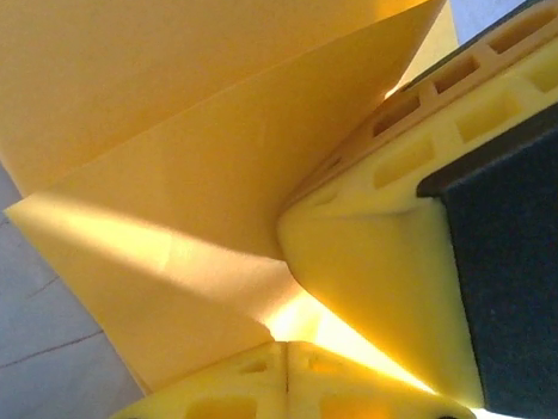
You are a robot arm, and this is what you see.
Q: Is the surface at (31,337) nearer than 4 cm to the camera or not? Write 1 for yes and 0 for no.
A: 0
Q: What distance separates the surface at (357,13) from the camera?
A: 9.0 cm
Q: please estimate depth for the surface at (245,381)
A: 7.5 cm
